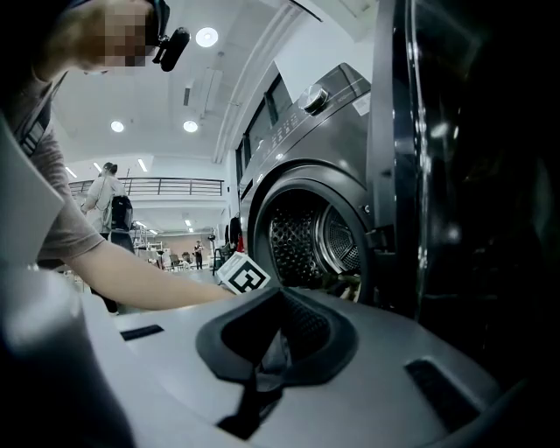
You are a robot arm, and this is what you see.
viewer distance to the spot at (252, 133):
13 feet.
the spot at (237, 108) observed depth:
11 feet.
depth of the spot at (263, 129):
10 feet.
